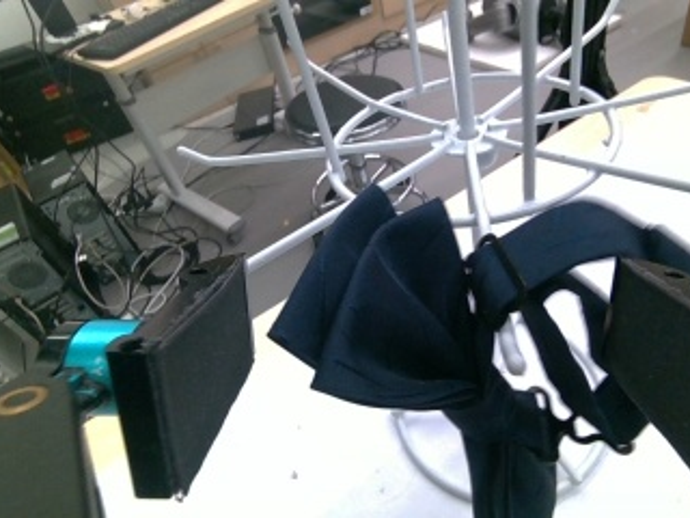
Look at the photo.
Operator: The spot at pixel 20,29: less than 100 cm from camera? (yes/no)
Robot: No
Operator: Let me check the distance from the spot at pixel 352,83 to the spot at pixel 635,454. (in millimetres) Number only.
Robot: 1195
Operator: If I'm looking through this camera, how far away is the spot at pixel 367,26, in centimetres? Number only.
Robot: 264.2
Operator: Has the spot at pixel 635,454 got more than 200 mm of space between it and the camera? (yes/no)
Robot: Yes
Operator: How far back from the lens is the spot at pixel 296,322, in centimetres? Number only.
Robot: 10.3
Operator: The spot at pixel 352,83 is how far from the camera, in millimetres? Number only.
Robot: 1283
